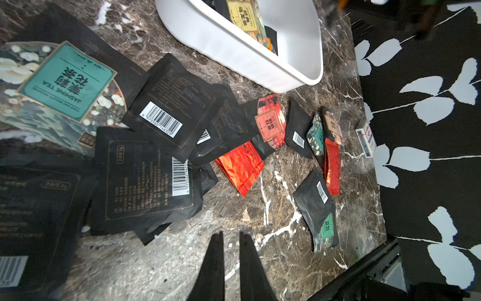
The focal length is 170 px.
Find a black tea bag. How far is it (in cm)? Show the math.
Pixel: (299, 123)
Edge pixels: (297, 102), (299, 154)
Apparent size = sqrt((299 - 297)**2 + (154 - 102)**2) = 52 px
Actual size ~ 9.1 cm
Depth = focal length * actual size / apparent size = 170 * 9.1 / 52 = 29.8 cm
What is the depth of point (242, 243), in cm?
8.5
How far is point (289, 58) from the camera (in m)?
0.298
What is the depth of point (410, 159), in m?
0.523
